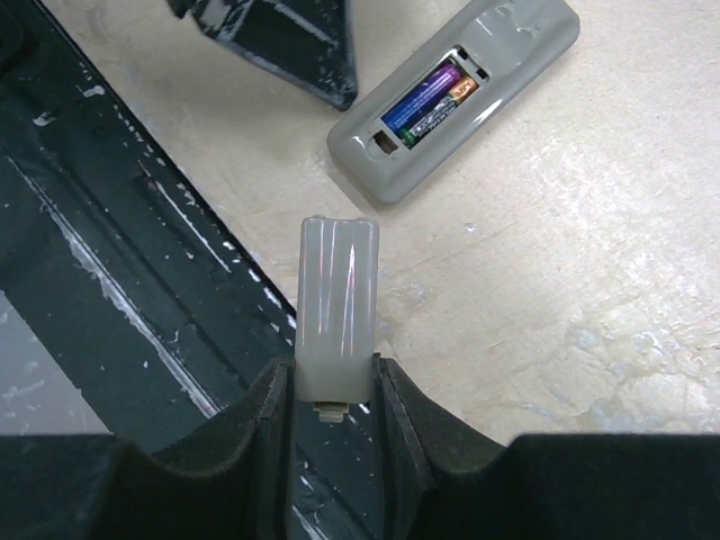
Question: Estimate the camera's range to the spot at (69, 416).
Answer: Approximately 9.7 inches

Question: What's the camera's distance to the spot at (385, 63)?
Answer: Approximately 10.1 inches

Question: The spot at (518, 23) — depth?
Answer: Approximately 9.5 inches

